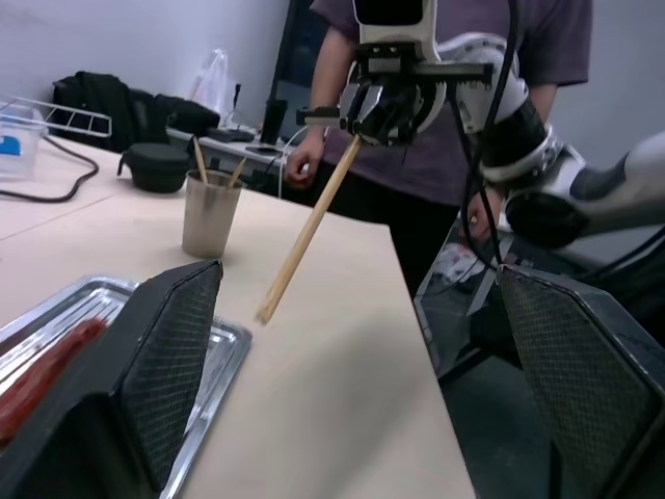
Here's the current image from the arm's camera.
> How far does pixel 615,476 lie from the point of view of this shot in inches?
Depth: 2.5in.
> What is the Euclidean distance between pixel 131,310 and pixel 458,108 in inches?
Looks like 13.1in.
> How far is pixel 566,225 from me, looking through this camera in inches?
Roughly 14.1in.
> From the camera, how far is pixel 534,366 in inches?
Somewhere near 3.4in.
